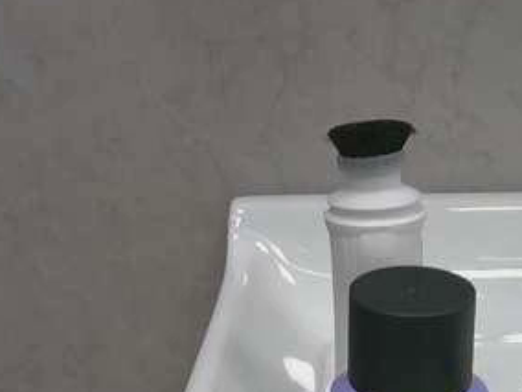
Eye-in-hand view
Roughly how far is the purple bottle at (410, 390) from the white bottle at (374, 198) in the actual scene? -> ~3.9 in.
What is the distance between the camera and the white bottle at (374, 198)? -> ~10.3 in.
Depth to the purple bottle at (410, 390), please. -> ~7.0 in.
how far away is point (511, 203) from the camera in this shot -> ~17.8 in.
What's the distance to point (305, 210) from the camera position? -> ~18.2 in.
